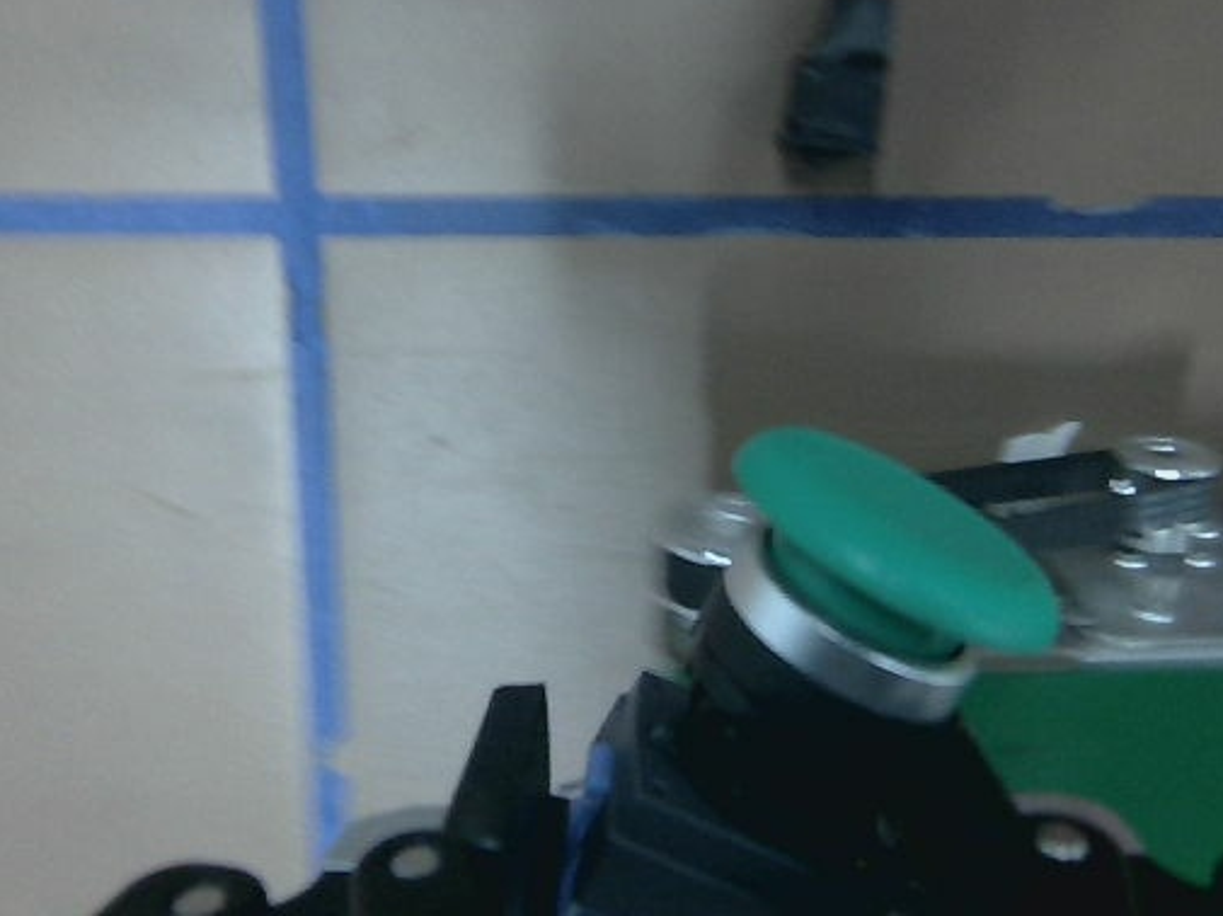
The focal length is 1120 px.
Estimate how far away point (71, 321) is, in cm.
27.1
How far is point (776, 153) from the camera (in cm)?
26.0
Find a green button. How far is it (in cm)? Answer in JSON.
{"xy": [892, 558], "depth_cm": 13.8}
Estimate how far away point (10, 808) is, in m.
0.316
